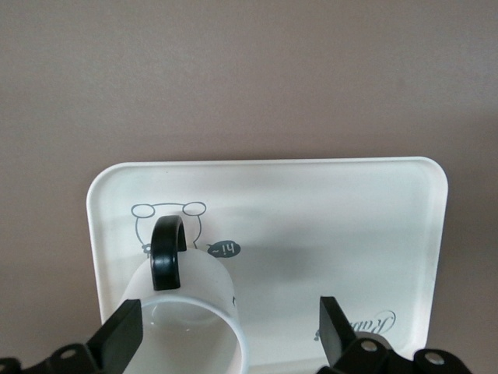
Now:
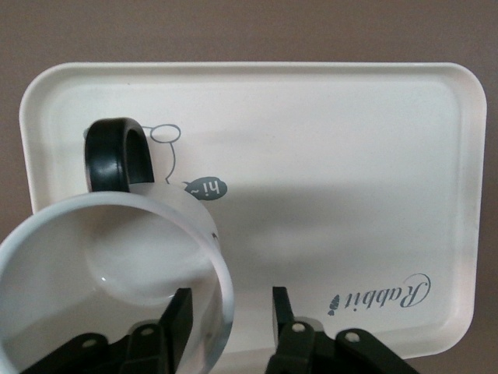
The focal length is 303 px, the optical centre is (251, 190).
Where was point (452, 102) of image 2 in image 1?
[422, 182]
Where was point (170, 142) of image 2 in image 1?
[198, 215]
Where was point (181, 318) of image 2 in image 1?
on the gripper
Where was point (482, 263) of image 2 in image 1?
[437, 303]
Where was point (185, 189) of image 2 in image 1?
[208, 251]
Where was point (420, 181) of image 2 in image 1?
[392, 242]
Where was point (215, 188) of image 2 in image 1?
[231, 249]
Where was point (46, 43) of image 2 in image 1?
[104, 141]
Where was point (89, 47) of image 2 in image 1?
[136, 143]
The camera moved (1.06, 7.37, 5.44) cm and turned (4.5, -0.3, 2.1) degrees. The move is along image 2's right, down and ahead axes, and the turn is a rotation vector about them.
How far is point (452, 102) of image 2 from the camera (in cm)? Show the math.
In image 1: (422, 182)
Lens distortion: small
Without the rotation = (422, 182) rotated by (-4.5, 0.3, -2.1) degrees = (424, 200)
Disparity in y = 200 - 102 = 98 px
Pixels from centre = 200 - 190 = 10 px
Depth = (focal length · move down - pixels from centre · move ahead) / disparity = (303 · 7.37 - 10 · 5.44) / 98 = (2233.11 - 54.4) / 98 = 2178.71 / 98 = 22.2 cm
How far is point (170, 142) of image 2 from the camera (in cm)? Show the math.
In image 1: (198, 215)
Lens distortion: small
Without the rotation = (198, 215) rotated by (-4.5, 0.3, -2.1) degrees = (201, 241)
Disparity in y = 241 - 142 = 99 px
Pixels from centre = 241 - 190 = 51 px
Depth = (focal length · move down - pixels from centre · move ahead) / disparity = (303 · 7.37 - 51 · 5.44) / 99 = (2233.11 - 277.44) / 99 = 1955.67 / 99 = 19.8 cm
